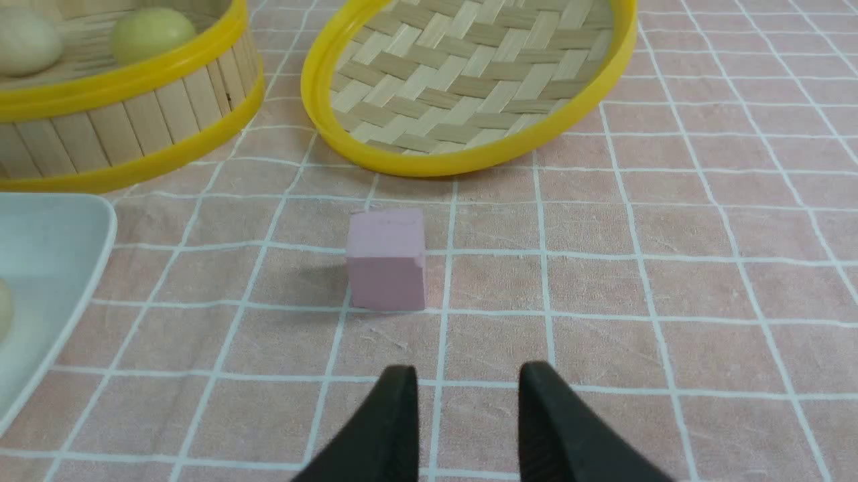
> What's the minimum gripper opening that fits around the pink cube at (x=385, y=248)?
35 mm
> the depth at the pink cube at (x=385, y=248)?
275 mm
